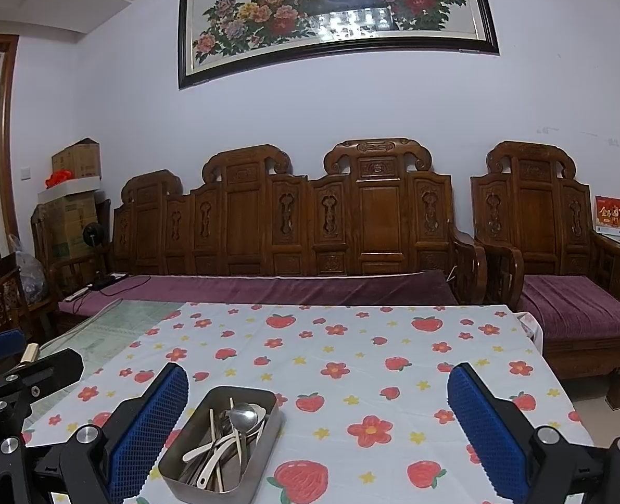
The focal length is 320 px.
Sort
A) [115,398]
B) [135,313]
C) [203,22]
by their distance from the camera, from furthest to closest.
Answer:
[203,22], [135,313], [115,398]

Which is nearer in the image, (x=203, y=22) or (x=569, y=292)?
(x=569, y=292)

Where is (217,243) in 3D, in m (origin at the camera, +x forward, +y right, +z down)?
(1.724, -0.511, -0.049)

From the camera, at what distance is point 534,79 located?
1183 mm

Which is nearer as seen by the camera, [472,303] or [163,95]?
[472,303]

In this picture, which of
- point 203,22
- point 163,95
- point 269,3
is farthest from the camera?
point 163,95

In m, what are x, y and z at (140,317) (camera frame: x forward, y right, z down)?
(0.938, -0.562, 0.207)

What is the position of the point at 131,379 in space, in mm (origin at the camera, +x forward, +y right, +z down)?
(594, -400, 275)

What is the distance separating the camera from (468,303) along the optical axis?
0.95 metres

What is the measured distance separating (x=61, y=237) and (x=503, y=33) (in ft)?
9.47

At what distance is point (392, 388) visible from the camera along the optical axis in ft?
1.74

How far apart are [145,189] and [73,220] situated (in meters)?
0.56

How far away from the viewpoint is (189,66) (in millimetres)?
1633

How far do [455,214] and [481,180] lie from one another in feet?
0.72

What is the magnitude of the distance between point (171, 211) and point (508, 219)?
6.116 ft

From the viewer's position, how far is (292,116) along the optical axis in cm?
158.0

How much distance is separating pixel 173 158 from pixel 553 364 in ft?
7.08

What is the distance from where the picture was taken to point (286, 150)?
5.339 ft

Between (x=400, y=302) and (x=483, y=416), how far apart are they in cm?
112.2

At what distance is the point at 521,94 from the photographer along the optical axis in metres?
1.23

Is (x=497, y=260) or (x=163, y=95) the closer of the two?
(x=497, y=260)

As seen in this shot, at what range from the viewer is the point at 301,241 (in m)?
1.59

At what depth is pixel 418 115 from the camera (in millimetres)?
1415
